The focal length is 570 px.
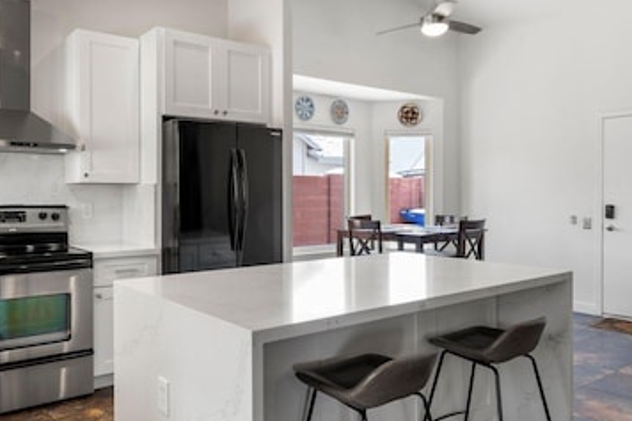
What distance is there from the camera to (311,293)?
2183 mm

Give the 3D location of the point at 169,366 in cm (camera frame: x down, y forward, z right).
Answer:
(55, 197, -52)

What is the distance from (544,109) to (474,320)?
4316 mm

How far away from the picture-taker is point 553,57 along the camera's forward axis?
21.4 feet

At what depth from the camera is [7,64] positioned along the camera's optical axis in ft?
11.5

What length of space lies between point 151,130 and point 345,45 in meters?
3.08

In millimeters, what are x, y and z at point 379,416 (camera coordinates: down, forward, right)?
(911, 2611, 268)

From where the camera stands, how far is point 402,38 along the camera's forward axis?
6849 mm

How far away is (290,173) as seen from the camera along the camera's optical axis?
443 centimetres

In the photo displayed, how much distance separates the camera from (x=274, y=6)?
4292 millimetres

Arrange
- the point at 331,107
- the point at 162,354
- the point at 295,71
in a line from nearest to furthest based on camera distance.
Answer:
the point at 162,354
the point at 295,71
the point at 331,107

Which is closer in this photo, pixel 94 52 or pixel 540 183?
pixel 94 52

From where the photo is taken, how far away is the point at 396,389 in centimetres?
193

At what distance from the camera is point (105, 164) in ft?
12.4

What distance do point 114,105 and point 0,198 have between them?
98cm

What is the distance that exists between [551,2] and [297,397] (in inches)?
222

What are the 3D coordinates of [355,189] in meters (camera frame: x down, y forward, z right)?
(-0.28, 7.47, 0.49)

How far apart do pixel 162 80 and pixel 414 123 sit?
14.4ft

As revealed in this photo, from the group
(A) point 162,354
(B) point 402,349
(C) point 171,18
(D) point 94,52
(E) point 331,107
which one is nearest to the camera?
(A) point 162,354

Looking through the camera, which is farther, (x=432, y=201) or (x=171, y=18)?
(x=432, y=201)

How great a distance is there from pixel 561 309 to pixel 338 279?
122 centimetres

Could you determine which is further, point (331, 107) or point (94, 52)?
point (331, 107)

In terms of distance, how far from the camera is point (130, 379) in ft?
7.32
